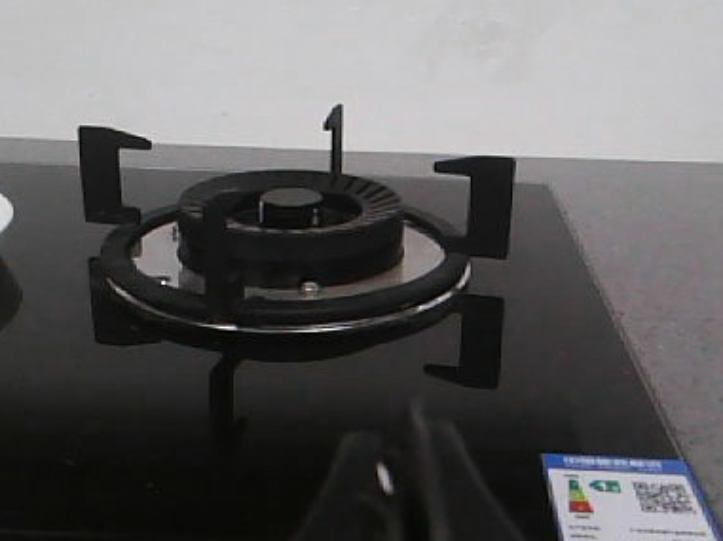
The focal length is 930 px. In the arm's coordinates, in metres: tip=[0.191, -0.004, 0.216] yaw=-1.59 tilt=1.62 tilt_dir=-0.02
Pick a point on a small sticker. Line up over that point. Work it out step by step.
Small sticker: pixel (648, 528)
Going straight down, the gripper lands: below the image
Offset right in the image: about 0.070 m
Offset up in the image: about 0.129 m
Image right, in the arm's axes = (cos(yaw), sin(yaw)) = (cos(-1.59), sin(-1.59)) = (-0.019, -1.000)
Image up, in the arm's axes = (-sin(yaw), cos(yaw)) = (1.000, -0.019)
Move = offset right * image right + offset up * image up = 0.070 * (-0.019, -1.000) + 0.129 * (1.000, -0.019) = (0.128, -0.072) m
New position = tip + move = (0.191, -0.004) + (0.128, -0.072) = (0.319, -0.076) m
Distance to move = sqrt(0.128^2 + (-0.072)^2) = 0.147 m
Already lined up (within 0.02 m)? 0.147 >= 0.02, so no
